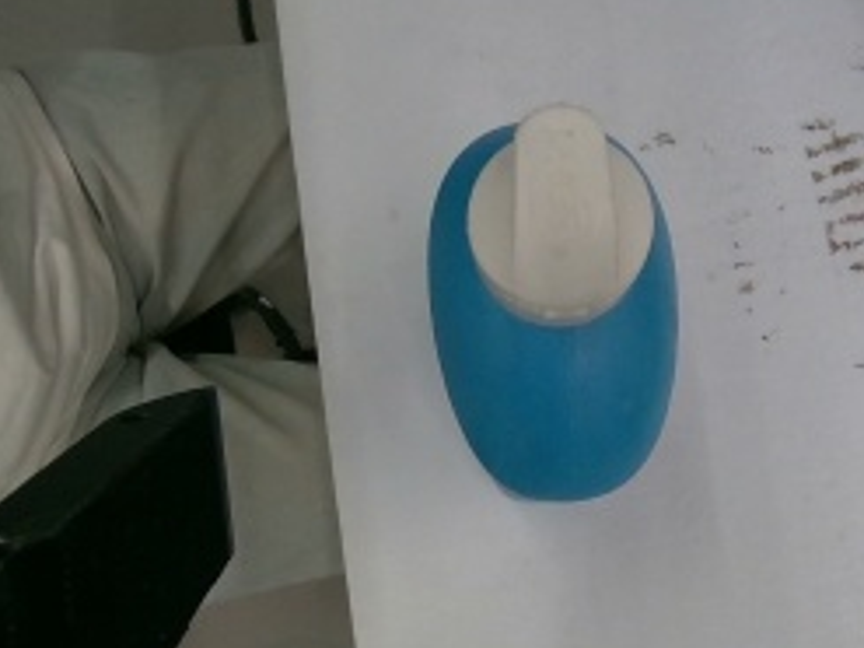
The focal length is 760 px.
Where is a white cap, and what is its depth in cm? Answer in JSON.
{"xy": [561, 204], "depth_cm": 12.7}
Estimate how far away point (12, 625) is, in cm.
6.0
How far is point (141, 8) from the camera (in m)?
1.08
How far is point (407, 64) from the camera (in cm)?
34.6
